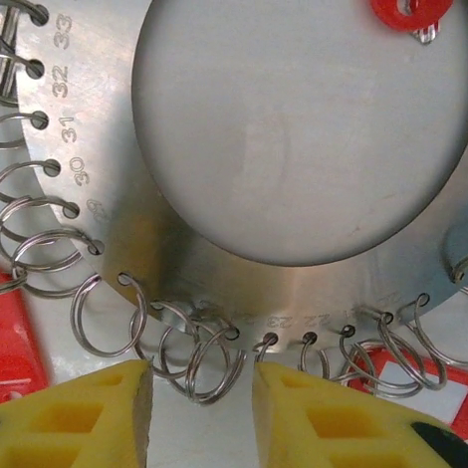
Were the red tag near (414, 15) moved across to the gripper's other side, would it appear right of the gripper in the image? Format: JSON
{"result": "no"}

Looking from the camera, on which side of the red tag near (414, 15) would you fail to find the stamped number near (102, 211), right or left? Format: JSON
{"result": "right"}

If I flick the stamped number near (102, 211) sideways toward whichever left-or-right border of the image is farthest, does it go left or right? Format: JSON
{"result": "right"}

